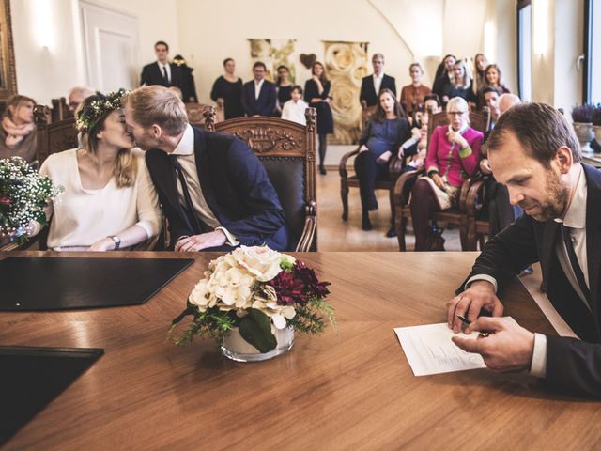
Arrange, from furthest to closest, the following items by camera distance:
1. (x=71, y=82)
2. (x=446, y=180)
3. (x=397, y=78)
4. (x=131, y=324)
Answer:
1. (x=397, y=78)
2. (x=71, y=82)
3. (x=446, y=180)
4. (x=131, y=324)

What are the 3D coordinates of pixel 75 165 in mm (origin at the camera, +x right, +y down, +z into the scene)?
(-936, -248, 2500)

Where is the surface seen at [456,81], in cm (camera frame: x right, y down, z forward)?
(176, -162, 675)

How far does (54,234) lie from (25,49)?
468cm

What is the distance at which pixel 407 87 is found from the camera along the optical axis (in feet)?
28.4

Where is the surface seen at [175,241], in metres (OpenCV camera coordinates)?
(-0.52, 0.06, 2.51)

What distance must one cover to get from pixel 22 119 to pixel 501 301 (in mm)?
3872

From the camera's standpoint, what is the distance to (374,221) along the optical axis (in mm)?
5977

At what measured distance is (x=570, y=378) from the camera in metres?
1.02

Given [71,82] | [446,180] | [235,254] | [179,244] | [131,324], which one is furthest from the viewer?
[71,82]

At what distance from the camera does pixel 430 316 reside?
138 cm

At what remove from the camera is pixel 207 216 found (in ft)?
8.48

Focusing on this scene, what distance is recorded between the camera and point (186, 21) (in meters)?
11.1

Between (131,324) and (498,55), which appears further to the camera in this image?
(498,55)

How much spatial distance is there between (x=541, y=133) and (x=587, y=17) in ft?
17.1

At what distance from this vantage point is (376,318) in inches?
53.7

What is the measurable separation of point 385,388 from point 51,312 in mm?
864

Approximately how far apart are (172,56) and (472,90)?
5992 mm

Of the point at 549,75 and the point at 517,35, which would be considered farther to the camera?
the point at 517,35

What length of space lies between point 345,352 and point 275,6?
1076cm

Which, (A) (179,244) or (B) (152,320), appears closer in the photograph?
(B) (152,320)

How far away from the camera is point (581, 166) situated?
1.38 metres

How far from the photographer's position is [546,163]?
1.33 meters
